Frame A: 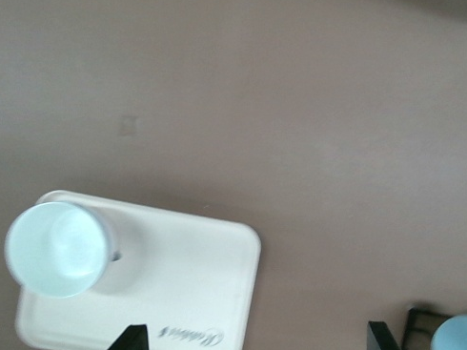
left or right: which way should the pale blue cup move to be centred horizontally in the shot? right
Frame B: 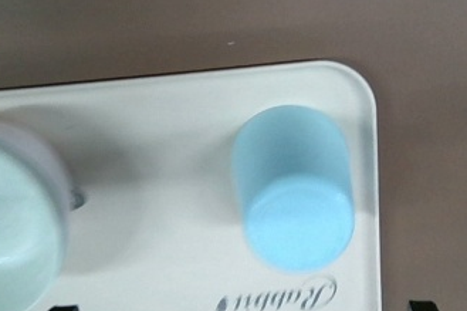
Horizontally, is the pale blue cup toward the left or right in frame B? right
